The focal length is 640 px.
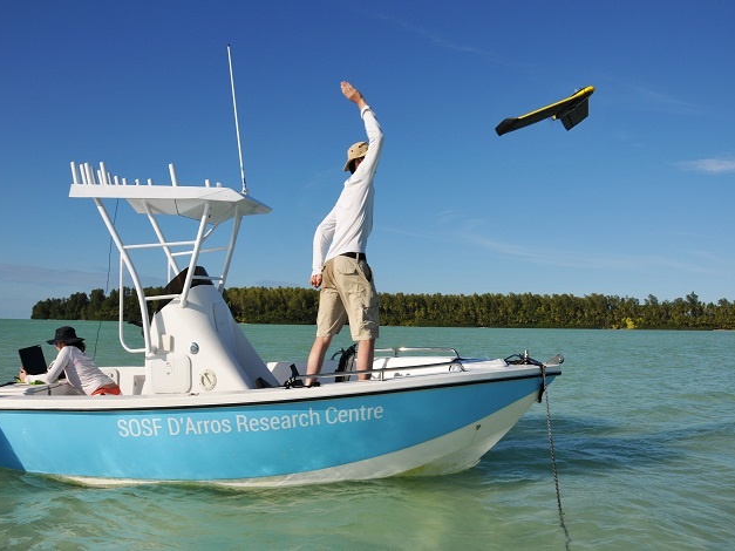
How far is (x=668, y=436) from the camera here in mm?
9613

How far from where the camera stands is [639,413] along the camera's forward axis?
462 inches

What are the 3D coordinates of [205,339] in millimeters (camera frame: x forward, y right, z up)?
(6177, -1570, -620)

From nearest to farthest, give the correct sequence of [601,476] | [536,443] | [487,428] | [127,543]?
[127,543] < [487,428] < [601,476] < [536,443]

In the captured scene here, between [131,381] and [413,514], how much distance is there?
4.22 m

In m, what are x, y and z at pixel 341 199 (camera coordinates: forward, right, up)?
(5.96, -0.24, 0.71)

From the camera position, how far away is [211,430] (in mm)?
5825

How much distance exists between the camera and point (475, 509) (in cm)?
591

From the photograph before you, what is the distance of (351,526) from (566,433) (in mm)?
5414

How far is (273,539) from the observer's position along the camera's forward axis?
513 cm

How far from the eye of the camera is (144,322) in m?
6.15

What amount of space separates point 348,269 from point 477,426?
193 centimetres

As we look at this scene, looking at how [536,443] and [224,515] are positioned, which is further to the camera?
[536,443]

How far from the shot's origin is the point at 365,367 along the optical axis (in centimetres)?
599

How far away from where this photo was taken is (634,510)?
6.01m

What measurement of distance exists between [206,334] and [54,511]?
212cm

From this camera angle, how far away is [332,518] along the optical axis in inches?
218

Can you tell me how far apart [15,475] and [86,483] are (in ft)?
3.19

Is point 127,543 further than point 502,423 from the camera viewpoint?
No

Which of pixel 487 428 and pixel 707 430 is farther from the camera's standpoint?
pixel 707 430

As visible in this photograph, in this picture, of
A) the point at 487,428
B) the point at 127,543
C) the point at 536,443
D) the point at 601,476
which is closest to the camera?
the point at 127,543

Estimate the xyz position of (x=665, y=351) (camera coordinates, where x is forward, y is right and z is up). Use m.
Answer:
(34.86, 16.31, -4.14)

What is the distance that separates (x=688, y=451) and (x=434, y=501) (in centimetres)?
453
